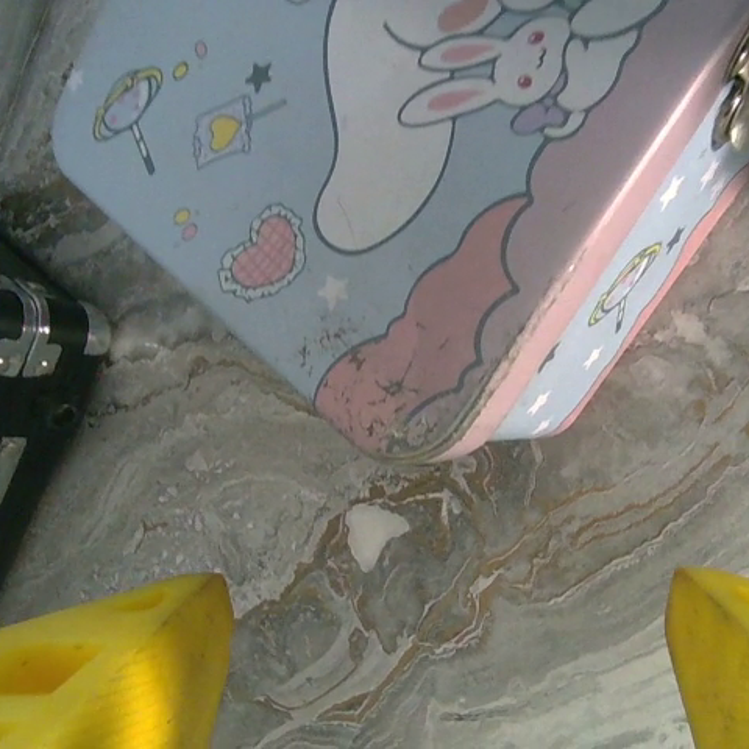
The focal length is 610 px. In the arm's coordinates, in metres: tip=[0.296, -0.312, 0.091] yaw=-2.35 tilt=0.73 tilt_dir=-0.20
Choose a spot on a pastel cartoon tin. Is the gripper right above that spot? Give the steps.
Pastel cartoon tin: pixel (445, 188)
Going straight down, the gripper lands at: (569, 548)
Offset right in the image ≈ 0.004 m
Offset up in the image ≈ 0.063 m
Image right, in the arm's axes = (cos(yaw), sin(yaw)) = (cos(-2.35), sin(-2.35)) = (-0.703, -0.711)
Image up, in the arm's axes = (-sin(yaw), cos(yaw)) = (0.711, -0.703)
Move = offset right · image right + offset up · image up = 0.004 · (-0.703, -0.711) + 0.063 · (0.711, -0.703) = (0.042, -0.047) m
Goal = tip + move = (0.296, -0.312) + (0.042, -0.047) = (0.338, -0.359) m
Length of the move = √(0.042² + (-0.047)²) = 0.063 m
Lined up (within 0.02 m)? 0.063 ≥ 0.02, so no
